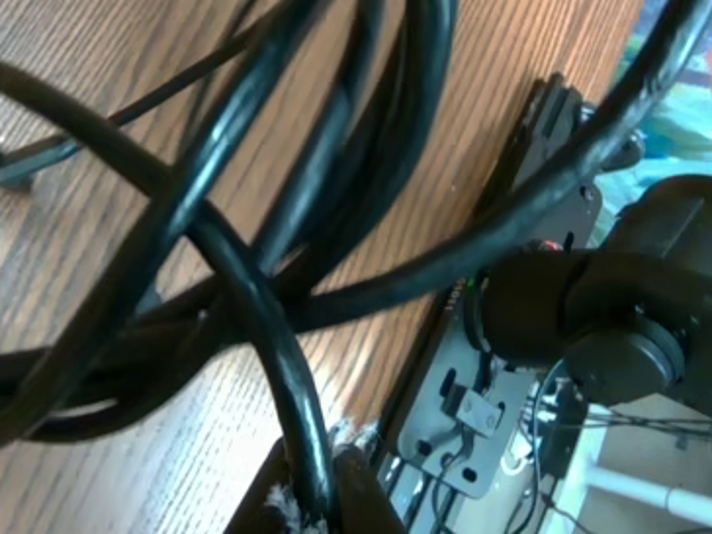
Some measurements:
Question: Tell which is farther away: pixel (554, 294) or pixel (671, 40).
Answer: Pixel (554, 294)

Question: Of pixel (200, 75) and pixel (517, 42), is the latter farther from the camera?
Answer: Yes

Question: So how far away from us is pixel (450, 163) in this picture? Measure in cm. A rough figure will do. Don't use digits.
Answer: Thirty-seven centimetres

